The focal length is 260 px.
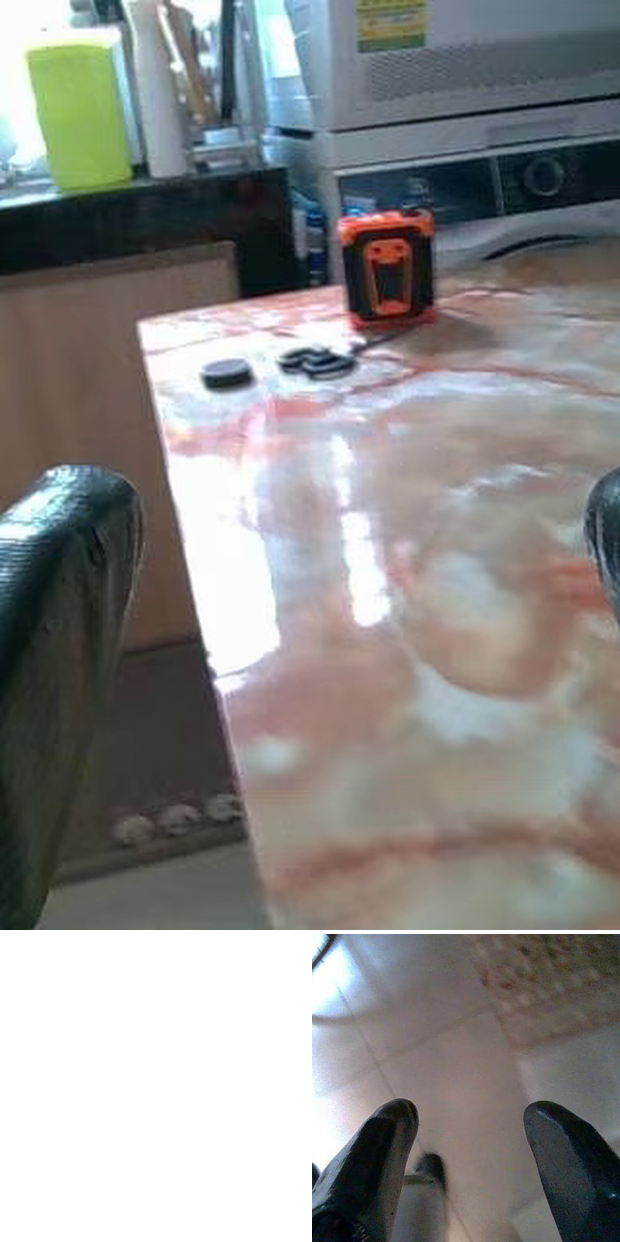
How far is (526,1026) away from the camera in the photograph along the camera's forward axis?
67.4 cm

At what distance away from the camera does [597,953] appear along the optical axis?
0.81 m

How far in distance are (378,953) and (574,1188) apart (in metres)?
0.72

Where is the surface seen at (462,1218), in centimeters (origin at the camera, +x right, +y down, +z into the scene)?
(-0.9, 31.7, 63.0)

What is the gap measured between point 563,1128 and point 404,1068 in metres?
0.58

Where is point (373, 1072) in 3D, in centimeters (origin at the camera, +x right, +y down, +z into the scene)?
(-22.4, -3.6, 61.6)

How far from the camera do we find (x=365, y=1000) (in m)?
0.62

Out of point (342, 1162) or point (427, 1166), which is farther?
point (427, 1166)

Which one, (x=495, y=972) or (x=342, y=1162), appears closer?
(x=342, y=1162)

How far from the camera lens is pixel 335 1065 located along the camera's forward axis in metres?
0.61

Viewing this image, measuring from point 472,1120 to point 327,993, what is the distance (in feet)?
1.55

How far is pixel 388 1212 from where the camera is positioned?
0.222ft

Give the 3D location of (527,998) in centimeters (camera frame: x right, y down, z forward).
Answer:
(15.8, -23.2, 68.1)

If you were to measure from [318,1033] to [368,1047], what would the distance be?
124 millimetres

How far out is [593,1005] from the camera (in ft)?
2.57

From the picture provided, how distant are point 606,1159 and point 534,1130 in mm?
32

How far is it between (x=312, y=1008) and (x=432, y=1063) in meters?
0.32

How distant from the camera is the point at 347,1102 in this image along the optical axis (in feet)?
1.98

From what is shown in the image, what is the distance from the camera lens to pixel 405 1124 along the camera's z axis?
88mm

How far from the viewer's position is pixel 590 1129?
0.08 m
